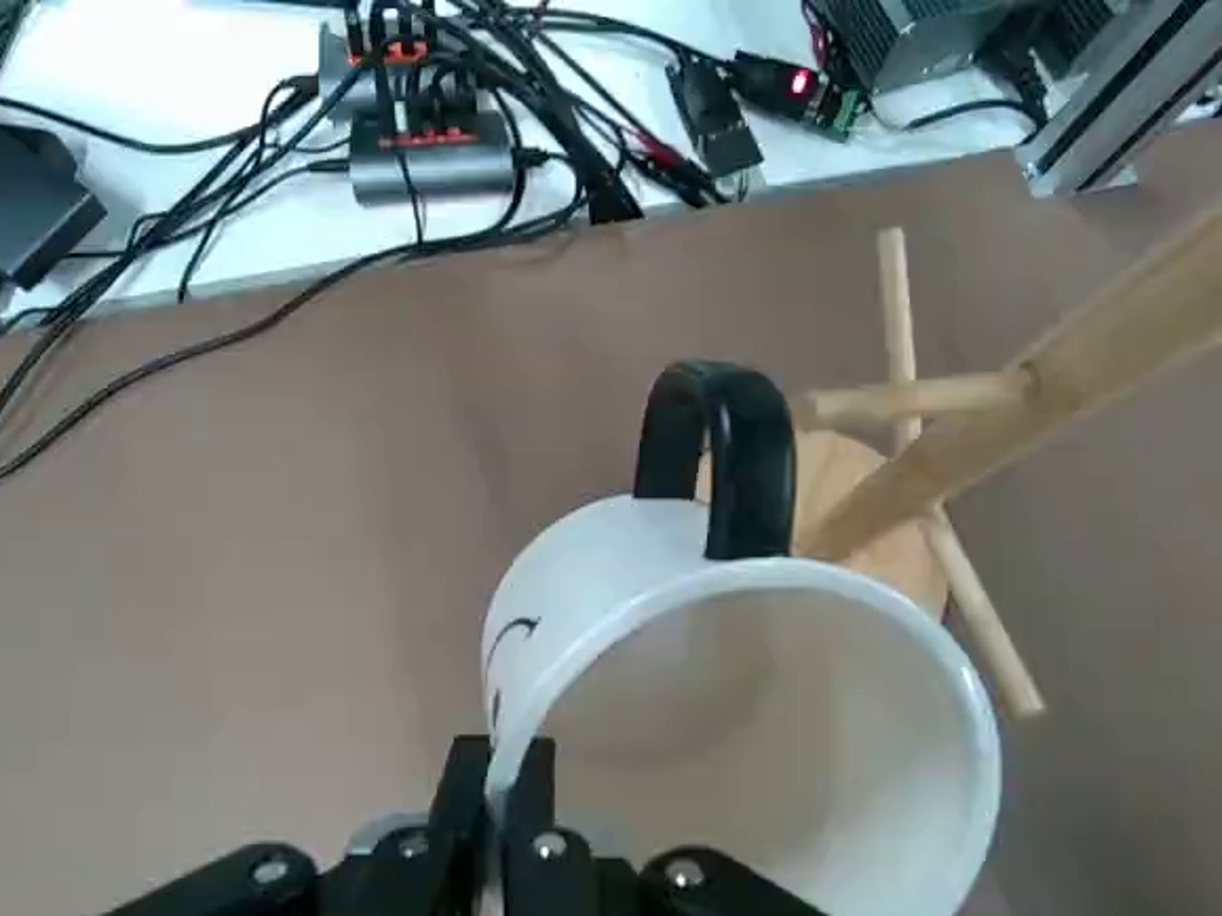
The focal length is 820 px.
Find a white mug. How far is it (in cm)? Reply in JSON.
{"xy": [750, 701], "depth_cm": 20.7}
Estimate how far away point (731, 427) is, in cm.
13.8
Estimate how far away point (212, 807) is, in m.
0.386
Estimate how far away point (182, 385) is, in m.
0.447
